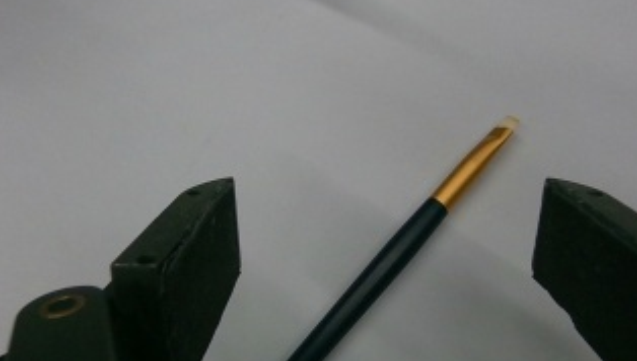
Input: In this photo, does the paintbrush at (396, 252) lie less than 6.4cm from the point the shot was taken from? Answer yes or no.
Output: no
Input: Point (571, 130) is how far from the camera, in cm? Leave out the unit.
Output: 13.8
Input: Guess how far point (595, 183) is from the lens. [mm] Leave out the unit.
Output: 128
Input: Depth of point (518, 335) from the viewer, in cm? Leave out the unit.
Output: 11.2
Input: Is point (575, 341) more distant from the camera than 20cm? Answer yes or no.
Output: no
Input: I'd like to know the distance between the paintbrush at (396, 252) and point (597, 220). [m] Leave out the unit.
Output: 0.057
